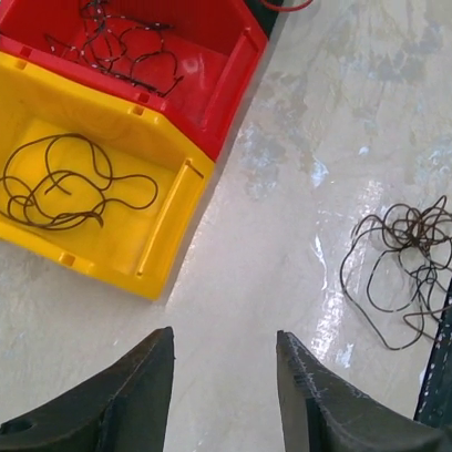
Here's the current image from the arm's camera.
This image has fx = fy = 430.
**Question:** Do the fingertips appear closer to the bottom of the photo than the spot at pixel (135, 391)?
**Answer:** No

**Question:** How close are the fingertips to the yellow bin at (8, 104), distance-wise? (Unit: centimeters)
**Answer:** 29.8 cm

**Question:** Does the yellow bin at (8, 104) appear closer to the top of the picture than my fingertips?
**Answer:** Yes

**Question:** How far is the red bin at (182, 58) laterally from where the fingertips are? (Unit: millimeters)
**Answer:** Left: 48 mm

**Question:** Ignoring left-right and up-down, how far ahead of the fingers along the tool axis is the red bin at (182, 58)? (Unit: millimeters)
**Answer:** 319 mm

